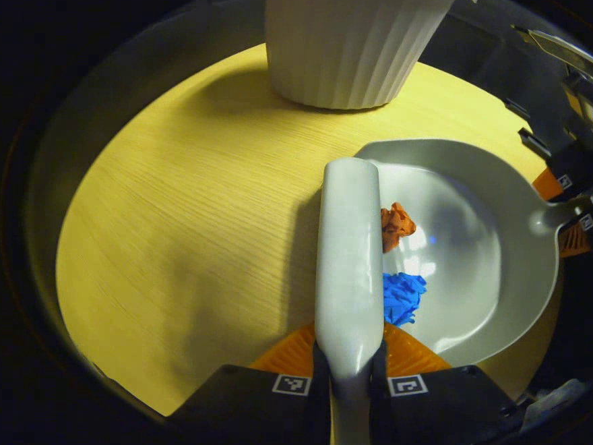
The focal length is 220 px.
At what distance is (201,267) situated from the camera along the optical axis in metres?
0.169

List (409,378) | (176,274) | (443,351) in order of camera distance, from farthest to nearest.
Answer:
1. (176,274)
2. (443,351)
3. (409,378)

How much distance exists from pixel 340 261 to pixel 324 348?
0.054 meters

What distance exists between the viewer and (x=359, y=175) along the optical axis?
0.447 feet

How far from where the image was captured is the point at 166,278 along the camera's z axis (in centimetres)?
16.7

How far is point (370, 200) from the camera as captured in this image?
0.417 ft

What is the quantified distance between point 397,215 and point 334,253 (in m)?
0.072

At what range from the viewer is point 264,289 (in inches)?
6.27

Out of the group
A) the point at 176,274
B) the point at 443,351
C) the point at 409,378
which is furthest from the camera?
the point at 176,274

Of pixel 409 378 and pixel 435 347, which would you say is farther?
pixel 435 347

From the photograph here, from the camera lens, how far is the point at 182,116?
0.246 metres

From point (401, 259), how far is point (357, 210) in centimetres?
7.4

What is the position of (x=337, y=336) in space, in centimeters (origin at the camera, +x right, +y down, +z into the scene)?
(1.7, 6.3, 9.1)

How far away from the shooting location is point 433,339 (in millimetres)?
123

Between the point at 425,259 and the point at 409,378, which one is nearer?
the point at 409,378

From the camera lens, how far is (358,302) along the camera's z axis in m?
0.099

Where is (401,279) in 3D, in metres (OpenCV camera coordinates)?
(0.076, 0.049, 0.140)

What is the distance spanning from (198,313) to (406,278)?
0.173m

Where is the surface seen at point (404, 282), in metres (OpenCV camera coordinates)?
(0.077, 0.051, 0.138)

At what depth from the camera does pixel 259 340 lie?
0.475 feet

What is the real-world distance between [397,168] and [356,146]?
0.051 metres

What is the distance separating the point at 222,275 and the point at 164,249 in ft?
0.227

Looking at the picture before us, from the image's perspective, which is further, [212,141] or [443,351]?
[212,141]
